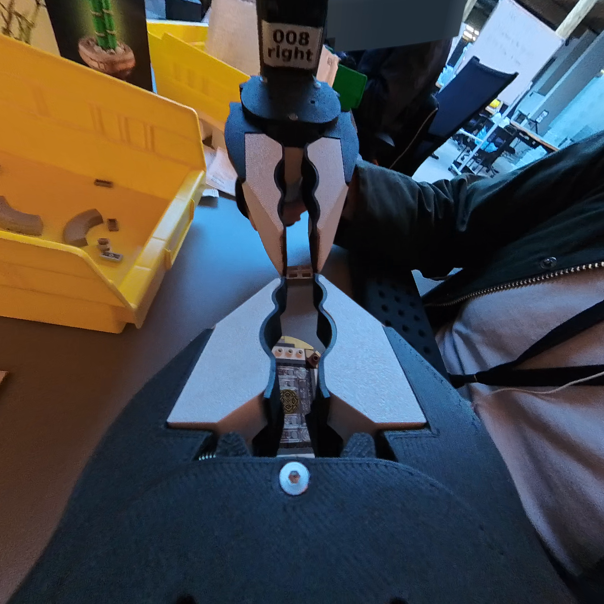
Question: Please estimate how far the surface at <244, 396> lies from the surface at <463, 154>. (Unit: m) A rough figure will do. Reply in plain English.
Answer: It comes to 4.99 m.

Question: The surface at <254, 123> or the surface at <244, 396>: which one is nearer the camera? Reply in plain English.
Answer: the surface at <244, 396>

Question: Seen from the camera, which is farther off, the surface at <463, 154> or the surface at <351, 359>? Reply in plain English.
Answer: the surface at <463, 154>

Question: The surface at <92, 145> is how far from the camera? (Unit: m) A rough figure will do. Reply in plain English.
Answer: I'd estimate 0.26 m.

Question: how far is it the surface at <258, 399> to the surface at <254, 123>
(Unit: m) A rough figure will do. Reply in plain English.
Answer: Approximately 0.19 m.

